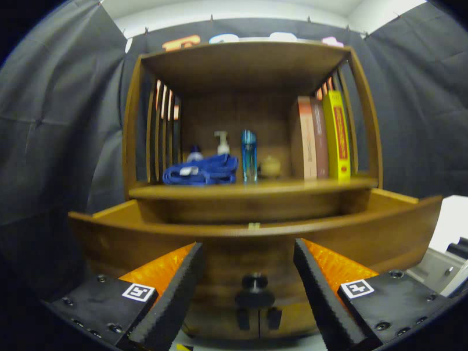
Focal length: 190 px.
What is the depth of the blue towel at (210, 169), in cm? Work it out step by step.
Actual size ~ 20.0 cm
Edges: (164, 172), (236, 168)
Size in pixels = sqrt((236 - 164)**2 + (172 - 168)**2) = 72 px
Depth = focal length * actual size / size in pixels = 190 * 20.0 / 72 = 52.8 cm
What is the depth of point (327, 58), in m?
0.449
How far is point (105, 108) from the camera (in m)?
0.912
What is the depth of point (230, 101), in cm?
76.0
